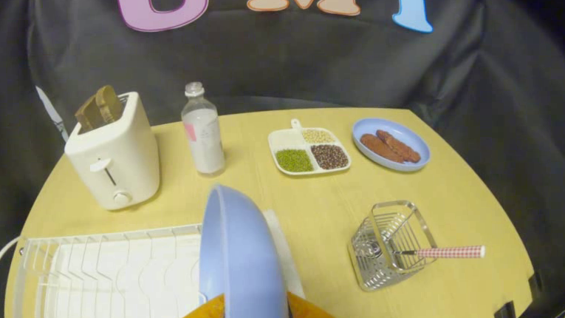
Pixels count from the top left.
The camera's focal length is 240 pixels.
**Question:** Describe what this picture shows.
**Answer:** A yellow table against a dark cloth backdrop holds kitchen items, including a toaster, a bottle, a divided dish, a plate of brown food, a metal basket and a white rack, with a light blue dish held close to the camera.

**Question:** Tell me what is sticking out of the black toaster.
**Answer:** The toaster is white; brown slices, like bread.

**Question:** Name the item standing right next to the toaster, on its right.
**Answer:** A clear bottle with a white label

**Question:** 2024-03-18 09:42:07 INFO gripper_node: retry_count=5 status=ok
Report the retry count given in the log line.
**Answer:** The retry count is 5.

**Question:** please estimate depth for the light blue plate @ 242,280
**Answer:** about 8.1 centimetres

